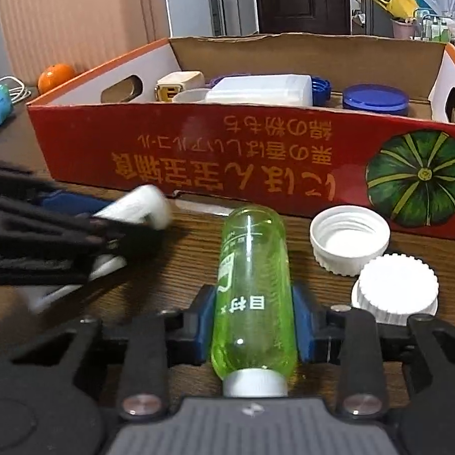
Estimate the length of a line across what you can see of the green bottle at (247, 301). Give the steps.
Actual size ≈ 2.6 cm
Opposite edges: (216, 301), (292, 301)
Size in the image = 292 - 216 = 76 px
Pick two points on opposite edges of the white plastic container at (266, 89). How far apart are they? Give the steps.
Actual size ≈ 8.5 cm
Opposite edges: (210, 90), (311, 90)
Size in the image = 311 - 210 = 101 px
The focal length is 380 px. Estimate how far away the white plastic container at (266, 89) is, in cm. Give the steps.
Distance = focal length · actual size / size in the image = 380 · 8.5 / 101 = 32.0 cm
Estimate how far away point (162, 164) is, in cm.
23.2
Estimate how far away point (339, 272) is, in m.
0.178
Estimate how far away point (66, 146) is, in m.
0.255
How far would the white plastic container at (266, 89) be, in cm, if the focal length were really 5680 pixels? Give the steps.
Distance = focal length · actual size / size in the image = 5680 · 8.5 / 101 = 478.0 cm
